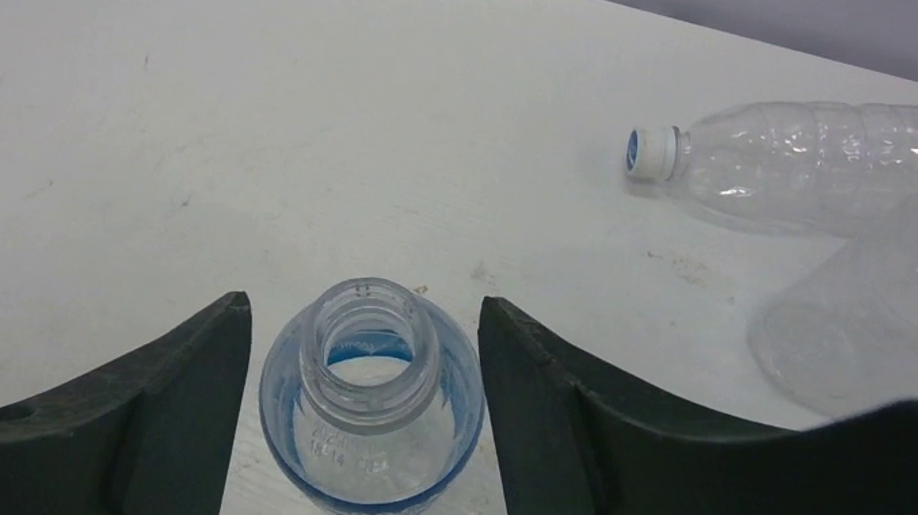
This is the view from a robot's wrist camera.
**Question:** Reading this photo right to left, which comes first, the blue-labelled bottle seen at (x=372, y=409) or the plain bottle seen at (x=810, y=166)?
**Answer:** the plain bottle

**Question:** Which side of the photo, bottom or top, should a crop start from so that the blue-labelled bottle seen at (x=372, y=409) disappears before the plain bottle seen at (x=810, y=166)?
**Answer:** bottom

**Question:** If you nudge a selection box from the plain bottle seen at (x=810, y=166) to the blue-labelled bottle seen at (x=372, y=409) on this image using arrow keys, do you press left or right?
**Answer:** left

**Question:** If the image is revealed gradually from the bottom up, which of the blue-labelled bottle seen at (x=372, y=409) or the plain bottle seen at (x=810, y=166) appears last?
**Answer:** the plain bottle

